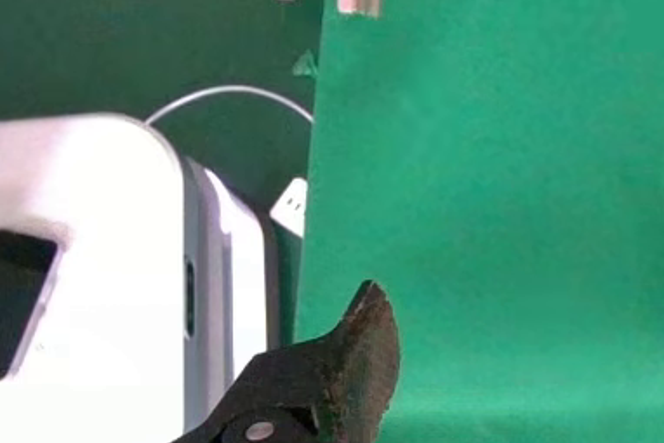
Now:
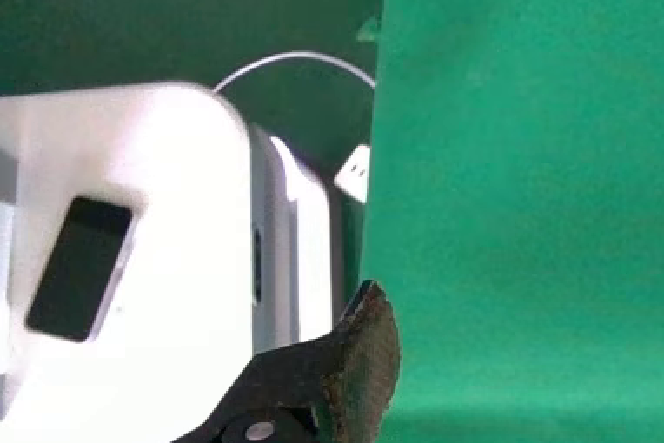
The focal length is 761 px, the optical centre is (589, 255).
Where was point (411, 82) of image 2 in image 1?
[346, 109]
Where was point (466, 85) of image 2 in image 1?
[400, 111]
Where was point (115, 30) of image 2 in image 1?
[50, 58]
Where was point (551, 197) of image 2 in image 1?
[482, 215]
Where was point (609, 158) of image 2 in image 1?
[536, 178]
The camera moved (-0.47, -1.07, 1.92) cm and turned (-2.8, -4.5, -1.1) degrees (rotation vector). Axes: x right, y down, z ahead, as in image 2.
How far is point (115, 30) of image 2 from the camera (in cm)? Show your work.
Same point in image 1: (50, 58)
Lens distortion: too large to triangulate
Depth ≈ 34.2 cm
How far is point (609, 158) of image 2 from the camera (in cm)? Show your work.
Same point in image 1: (536, 178)
Lens distortion: small
Corrected for the turn = (536, 178) rotated by (2.8, 4.5, 1.1) degrees = (598, 140)
Shift in y = 140 − 158 = -18 px
Pixels from centre = 140 − 255 = -115 px
Depth = (focal length × move down − pixels from centre × move ahead) ÷ shift = (761 × (-1.07) − (-115) × 1.92) ÷ (-18) = (-814.27 − (-220.8)) ÷ (-18) = -593.47 ÷ (-18) = 33.0 cm
